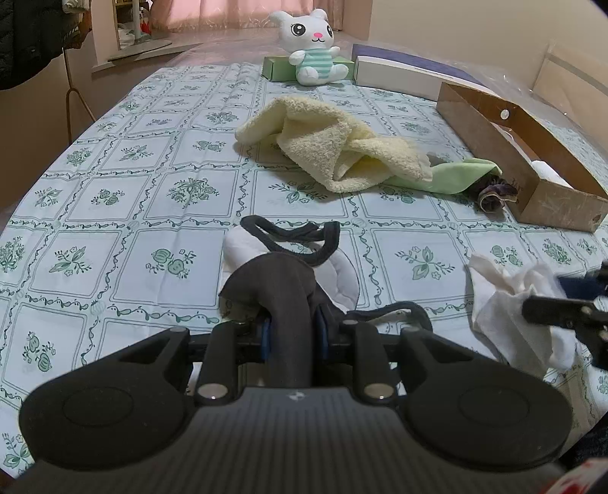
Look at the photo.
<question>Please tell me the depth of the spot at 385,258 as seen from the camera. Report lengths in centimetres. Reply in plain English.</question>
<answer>The spot at 385,258 is at a depth of 21.6 cm.</answer>
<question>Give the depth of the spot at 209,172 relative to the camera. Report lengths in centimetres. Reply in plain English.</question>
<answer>The spot at 209,172 has a depth from the camera of 27.8 cm.</answer>
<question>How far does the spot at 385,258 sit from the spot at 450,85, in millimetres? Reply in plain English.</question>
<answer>Measured in 3D, the distance from the spot at 450,85 to the spot at 385,258 is 457 mm.</answer>
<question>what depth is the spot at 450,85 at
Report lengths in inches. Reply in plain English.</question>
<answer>Relative to the camera, the spot at 450,85 sits at a depth of 17.3 in.</answer>
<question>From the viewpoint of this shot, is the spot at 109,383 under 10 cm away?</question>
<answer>yes</answer>
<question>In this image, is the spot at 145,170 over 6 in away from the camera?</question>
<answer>yes</answer>
